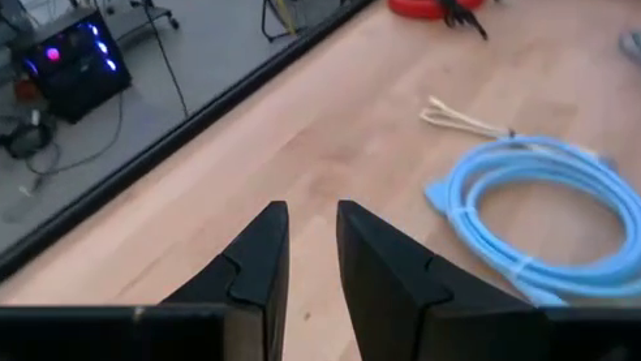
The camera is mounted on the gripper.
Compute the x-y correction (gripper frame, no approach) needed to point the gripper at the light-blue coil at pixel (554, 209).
Right 0.223 m, down 0.115 m.
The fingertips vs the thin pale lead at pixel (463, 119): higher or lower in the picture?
Lower.
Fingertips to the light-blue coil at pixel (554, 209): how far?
0.327 m.
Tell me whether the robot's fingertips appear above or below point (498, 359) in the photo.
Above.
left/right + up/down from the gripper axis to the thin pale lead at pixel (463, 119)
Right 0.195 m, down 0.076 m.
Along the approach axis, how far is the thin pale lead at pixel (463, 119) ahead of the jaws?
0.336 m.
